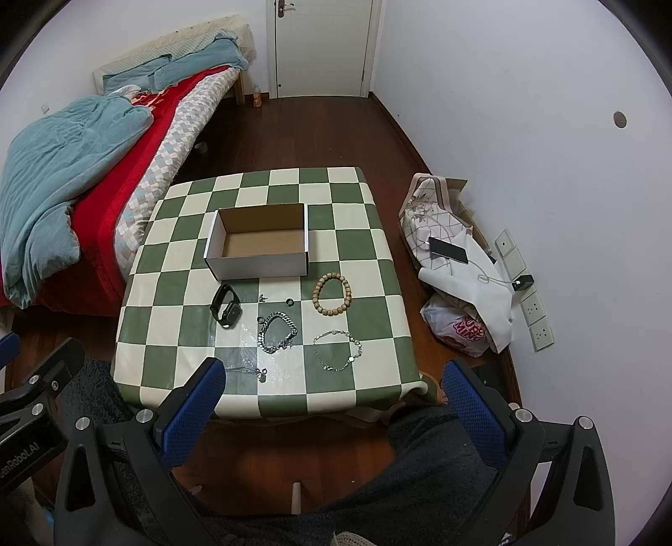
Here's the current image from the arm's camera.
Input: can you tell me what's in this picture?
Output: a gripper's view of a bedroom with a small table holding an open box, bracelets, a black wristband and other small jewelry, next to a bed and some bags on the floor.
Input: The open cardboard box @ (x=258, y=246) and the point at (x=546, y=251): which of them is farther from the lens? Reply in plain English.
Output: It's the point at (x=546, y=251).
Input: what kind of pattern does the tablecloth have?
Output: it has a green and cream checkered pattern.
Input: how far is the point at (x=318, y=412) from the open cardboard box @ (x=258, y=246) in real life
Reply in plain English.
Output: They're about 33.0 centimeters apart.
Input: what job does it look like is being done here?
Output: sorting jewelry into a box
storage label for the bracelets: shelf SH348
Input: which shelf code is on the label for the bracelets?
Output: the label says shelf SH348.
